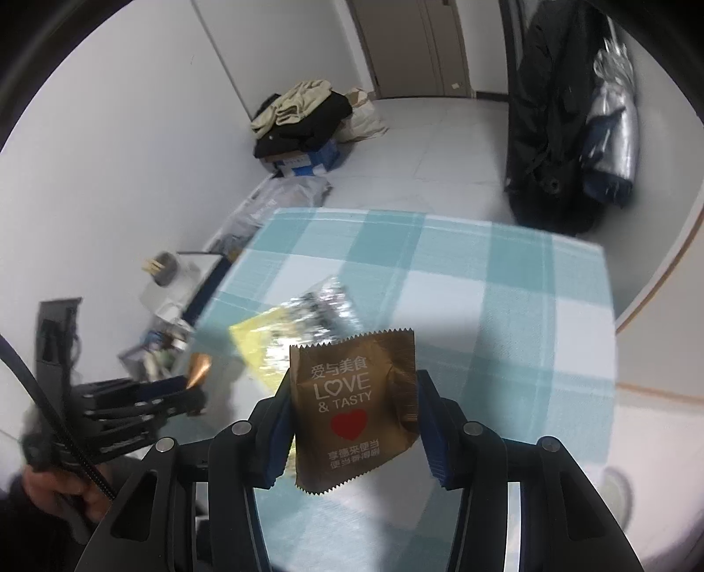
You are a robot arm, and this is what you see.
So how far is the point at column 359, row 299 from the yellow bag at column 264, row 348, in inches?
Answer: Close to 3.7 in.
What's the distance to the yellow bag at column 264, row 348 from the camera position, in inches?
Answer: It's about 8.1 in away.
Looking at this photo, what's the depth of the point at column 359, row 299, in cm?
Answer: Its depth is about 24.6 cm.
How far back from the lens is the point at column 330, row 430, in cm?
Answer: It's 9.5 cm away.
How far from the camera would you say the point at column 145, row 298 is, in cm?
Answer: 77.6 cm.
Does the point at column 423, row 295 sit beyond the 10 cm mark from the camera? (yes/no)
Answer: yes
